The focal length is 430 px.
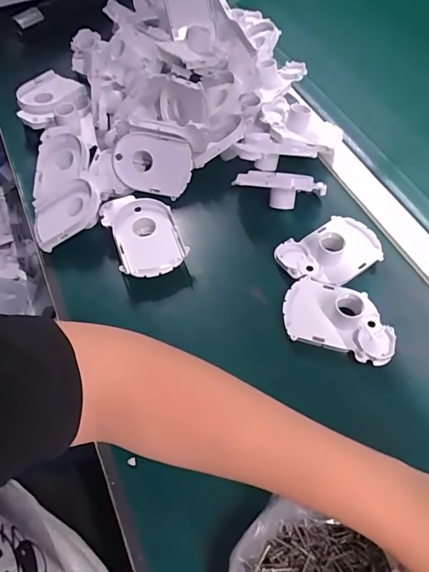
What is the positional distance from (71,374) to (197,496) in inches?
6.29

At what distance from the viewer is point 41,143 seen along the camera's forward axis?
51.5 centimetres

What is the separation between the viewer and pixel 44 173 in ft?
1.67

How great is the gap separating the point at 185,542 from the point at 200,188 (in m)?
0.35

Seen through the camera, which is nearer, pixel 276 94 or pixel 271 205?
pixel 271 205

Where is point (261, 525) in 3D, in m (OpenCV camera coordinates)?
(0.032, 0.165, 0.298)

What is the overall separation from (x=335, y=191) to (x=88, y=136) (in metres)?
0.31

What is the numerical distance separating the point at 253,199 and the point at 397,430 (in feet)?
0.90

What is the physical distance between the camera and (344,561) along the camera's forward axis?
0.951ft

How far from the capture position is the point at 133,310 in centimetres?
43.4

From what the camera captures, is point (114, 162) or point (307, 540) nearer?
point (307, 540)

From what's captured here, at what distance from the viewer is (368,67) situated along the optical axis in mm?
1540

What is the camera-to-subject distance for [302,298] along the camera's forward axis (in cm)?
42.0

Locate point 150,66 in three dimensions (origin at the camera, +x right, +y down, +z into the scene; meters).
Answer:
(-0.076, -0.261, 0.517)

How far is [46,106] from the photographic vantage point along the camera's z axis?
1.780ft

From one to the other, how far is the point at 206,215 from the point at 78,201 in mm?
142

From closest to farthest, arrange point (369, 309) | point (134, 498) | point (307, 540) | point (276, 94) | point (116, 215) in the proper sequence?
1. point (307, 540)
2. point (134, 498)
3. point (369, 309)
4. point (116, 215)
5. point (276, 94)

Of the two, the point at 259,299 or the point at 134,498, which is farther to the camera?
the point at 259,299

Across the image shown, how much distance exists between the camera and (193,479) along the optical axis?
347 mm

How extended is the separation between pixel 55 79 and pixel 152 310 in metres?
0.37

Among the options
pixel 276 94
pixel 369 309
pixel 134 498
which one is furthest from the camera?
pixel 276 94

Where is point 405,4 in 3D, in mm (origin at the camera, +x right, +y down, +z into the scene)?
(566, -834, 1286)

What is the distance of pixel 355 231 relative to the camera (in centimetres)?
45.4
